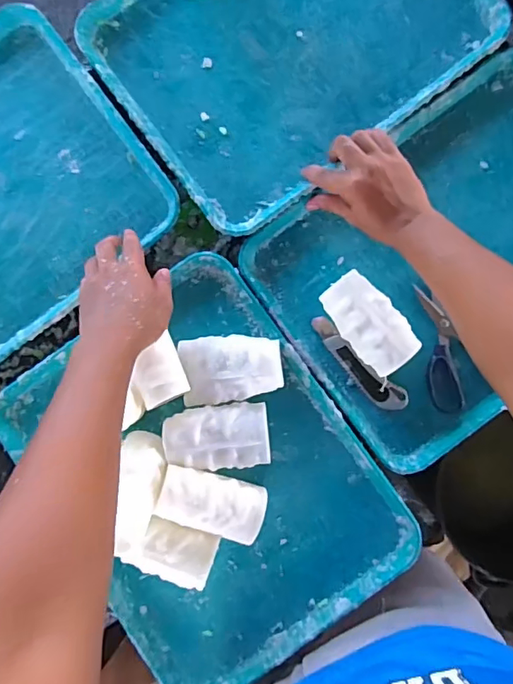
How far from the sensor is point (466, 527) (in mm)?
952

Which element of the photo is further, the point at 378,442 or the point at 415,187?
the point at 378,442

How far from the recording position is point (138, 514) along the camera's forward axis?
536mm

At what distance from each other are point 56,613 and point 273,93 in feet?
1.863

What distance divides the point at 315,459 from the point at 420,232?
0.293m

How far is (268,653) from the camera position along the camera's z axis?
0.599 m

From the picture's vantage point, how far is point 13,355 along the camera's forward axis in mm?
619

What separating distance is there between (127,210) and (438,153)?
39.1 centimetres

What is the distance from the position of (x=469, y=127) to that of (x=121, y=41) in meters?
0.447

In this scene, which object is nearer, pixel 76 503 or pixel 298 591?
pixel 76 503

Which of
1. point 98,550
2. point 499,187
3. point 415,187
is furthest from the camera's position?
point 499,187

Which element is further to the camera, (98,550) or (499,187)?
(499,187)

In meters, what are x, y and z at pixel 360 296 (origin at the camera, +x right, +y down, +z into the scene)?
(0.117, -0.053, 0.553)

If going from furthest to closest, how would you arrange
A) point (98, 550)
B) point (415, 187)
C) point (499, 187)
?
point (499, 187) → point (415, 187) → point (98, 550)

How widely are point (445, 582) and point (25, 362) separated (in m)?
0.613

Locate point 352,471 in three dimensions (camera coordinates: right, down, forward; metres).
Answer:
(0.116, 0.153, 0.603)

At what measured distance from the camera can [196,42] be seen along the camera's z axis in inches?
23.72

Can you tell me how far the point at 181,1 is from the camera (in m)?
0.604

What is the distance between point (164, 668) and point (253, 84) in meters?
0.704

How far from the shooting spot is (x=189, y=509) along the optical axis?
541 mm

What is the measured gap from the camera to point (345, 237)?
0.606 m

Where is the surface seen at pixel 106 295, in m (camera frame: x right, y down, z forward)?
(-0.148, -0.048, 0.496)

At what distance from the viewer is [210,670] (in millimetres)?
606
